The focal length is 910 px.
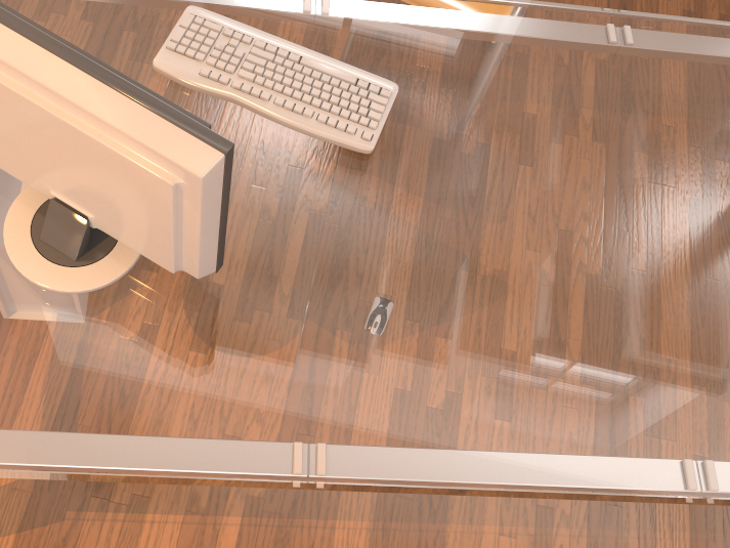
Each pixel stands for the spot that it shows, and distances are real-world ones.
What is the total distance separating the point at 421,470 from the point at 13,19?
0.94 metres

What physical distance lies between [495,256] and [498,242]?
0.11 feet

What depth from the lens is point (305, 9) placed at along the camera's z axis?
74.9 inches

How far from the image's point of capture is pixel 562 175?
1830 millimetres

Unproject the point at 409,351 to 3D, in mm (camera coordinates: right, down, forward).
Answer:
(77, 136, 1601)

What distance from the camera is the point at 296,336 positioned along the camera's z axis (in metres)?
1.58

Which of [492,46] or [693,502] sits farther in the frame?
[492,46]

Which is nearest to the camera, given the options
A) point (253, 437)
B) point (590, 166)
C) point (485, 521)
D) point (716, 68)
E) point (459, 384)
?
point (253, 437)

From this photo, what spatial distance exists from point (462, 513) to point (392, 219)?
0.90 m

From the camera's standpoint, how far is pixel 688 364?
1.69m

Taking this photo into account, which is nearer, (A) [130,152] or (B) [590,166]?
(A) [130,152]

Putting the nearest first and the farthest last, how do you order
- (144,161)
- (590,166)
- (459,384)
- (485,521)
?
(144,161) < (459,384) < (590,166) < (485,521)

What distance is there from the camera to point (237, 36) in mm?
1807

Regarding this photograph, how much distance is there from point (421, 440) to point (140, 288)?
0.55m

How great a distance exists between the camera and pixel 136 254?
5.17 ft

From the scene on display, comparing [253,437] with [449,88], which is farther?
[449,88]

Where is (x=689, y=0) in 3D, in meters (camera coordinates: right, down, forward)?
(1.13, -0.96, 3.20)

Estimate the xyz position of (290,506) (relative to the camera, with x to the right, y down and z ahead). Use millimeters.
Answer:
(-180, 557, 2191)

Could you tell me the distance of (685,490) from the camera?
1584mm

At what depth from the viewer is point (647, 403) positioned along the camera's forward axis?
1.64m

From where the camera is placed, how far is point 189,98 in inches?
69.0

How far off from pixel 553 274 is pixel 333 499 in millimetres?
853

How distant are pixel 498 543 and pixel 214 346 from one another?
1.06m
